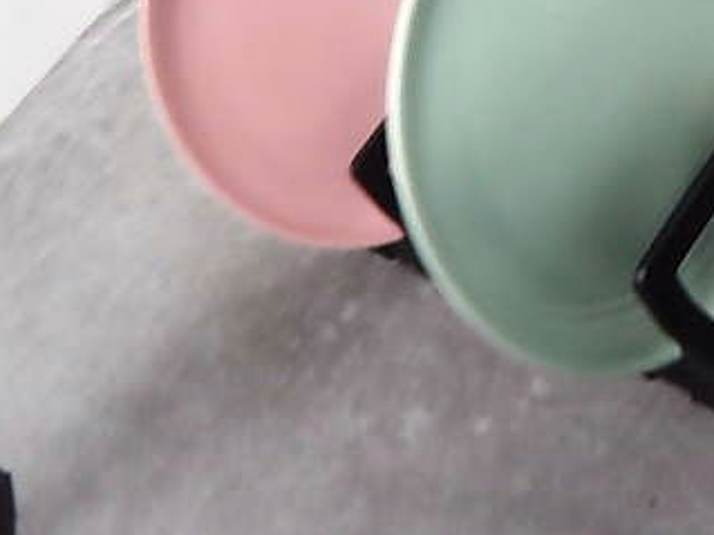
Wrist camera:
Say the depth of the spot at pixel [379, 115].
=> approx. 50.4 cm
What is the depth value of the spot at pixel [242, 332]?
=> approx. 55.9 cm
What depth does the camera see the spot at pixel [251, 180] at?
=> approx. 47.7 cm
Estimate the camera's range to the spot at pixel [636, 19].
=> approx. 37.6 cm
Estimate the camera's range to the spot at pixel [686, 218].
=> approx. 34.9 cm
